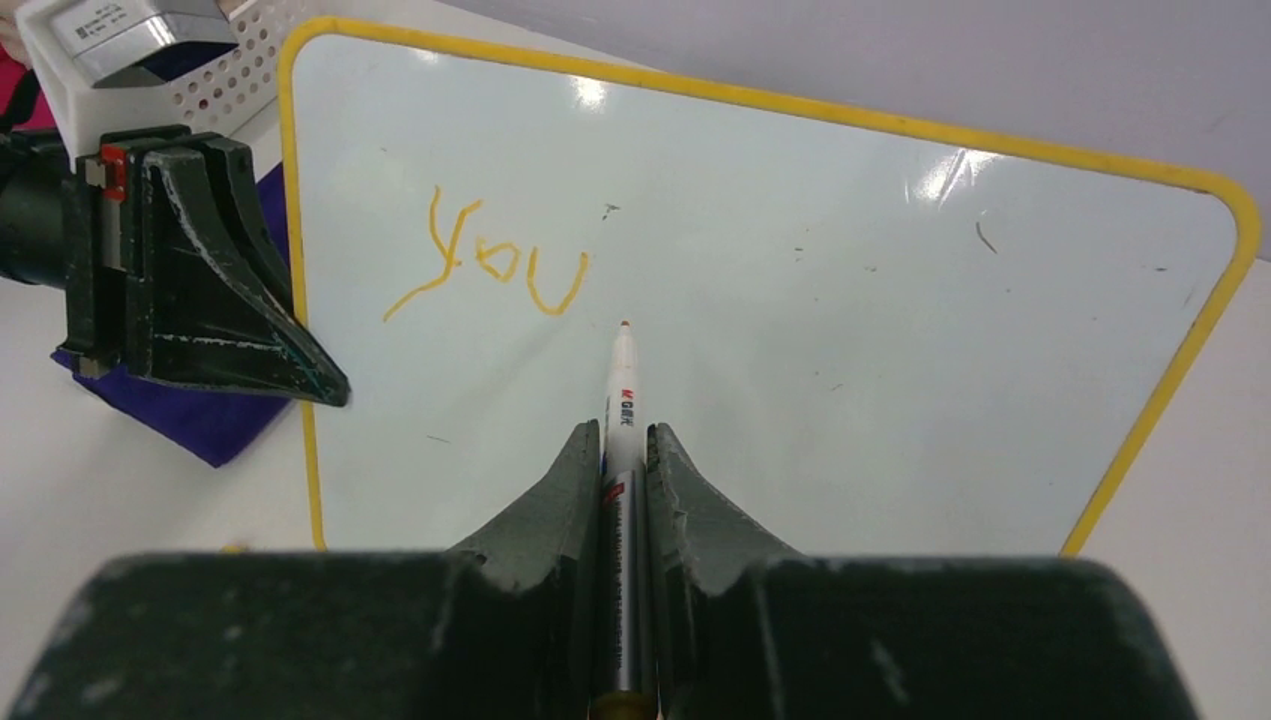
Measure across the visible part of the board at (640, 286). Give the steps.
True size ≈ 35.4 cm
Opposite edges: (295, 283), (1232, 292)
Apparent size = √((1232 − 295)² + (292 − 283)²) = 937 px
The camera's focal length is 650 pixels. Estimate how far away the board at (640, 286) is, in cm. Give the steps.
Distance = focal length × true size / apparent size = 650 × 35.4 / 937 = 24.6 cm
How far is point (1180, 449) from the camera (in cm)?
43.3
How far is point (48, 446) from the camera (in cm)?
40.5
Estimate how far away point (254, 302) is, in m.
0.274
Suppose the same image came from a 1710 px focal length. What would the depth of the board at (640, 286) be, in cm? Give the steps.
Distance = focal length × true size / apparent size = 1710 × 35.4 / 937 = 64.6 cm
